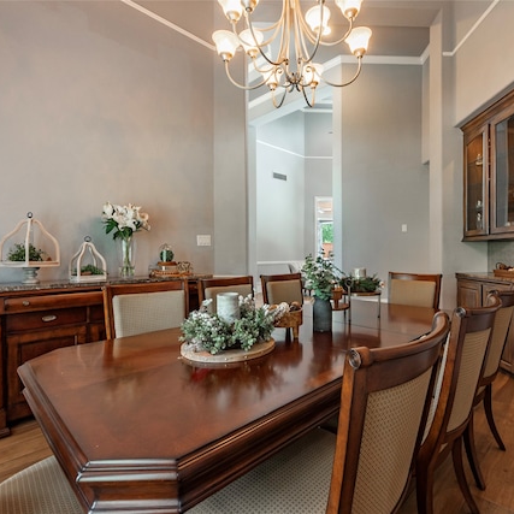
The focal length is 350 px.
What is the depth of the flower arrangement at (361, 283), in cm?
198.9
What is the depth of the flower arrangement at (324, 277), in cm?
160.5
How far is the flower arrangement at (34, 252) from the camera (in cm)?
239.6
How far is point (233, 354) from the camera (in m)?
1.236
